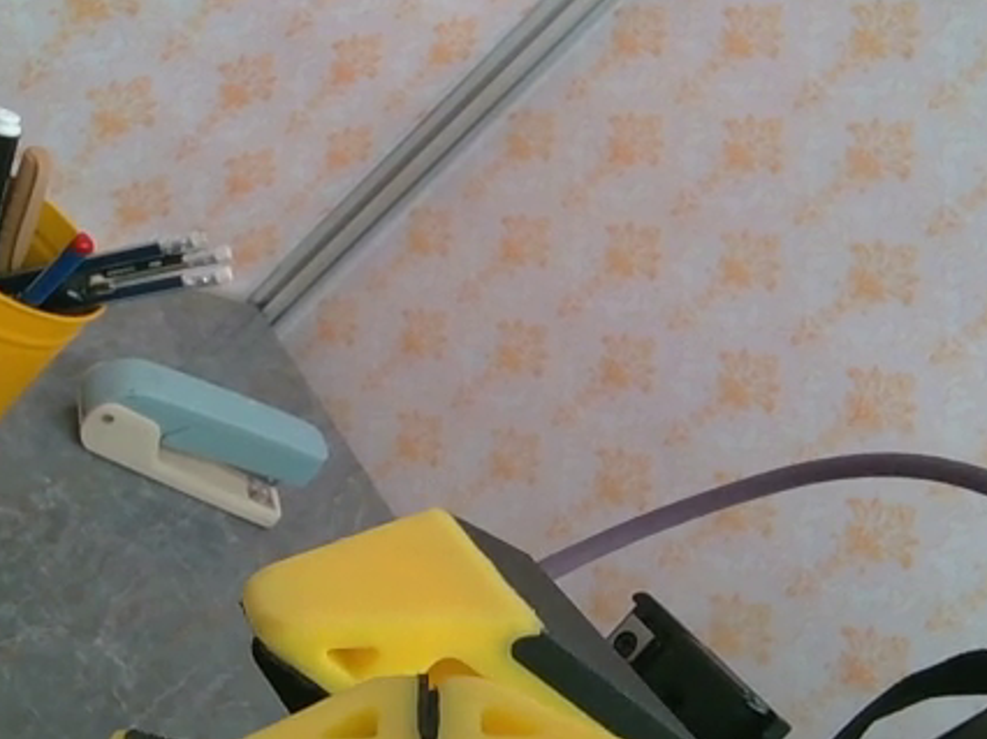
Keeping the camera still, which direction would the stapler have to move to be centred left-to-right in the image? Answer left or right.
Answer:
right
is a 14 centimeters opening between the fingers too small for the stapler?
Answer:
no
